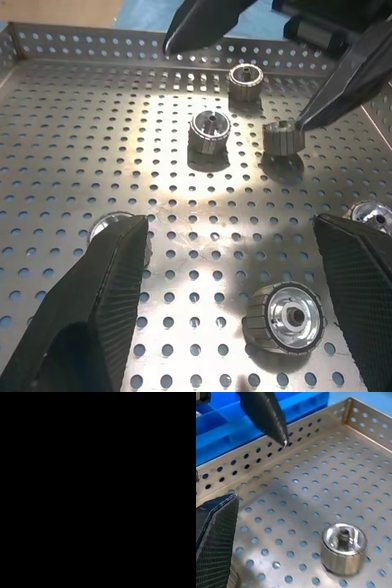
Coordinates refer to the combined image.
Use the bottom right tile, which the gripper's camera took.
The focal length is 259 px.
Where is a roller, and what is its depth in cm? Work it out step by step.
Pixel: (342, 546)
Edges: (341, 576), (345, 524)
Size in pixels = sqrt((345 - 341)**2 + (576 - 524)**2) = 52 px
Actual size ~ 4.1 cm
Distance from the camera = focal length * actual size / size in pixels = 259 * 4.1 / 52 = 20.4 cm
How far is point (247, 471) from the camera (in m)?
0.27
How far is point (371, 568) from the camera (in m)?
0.21
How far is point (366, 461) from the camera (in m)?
0.30
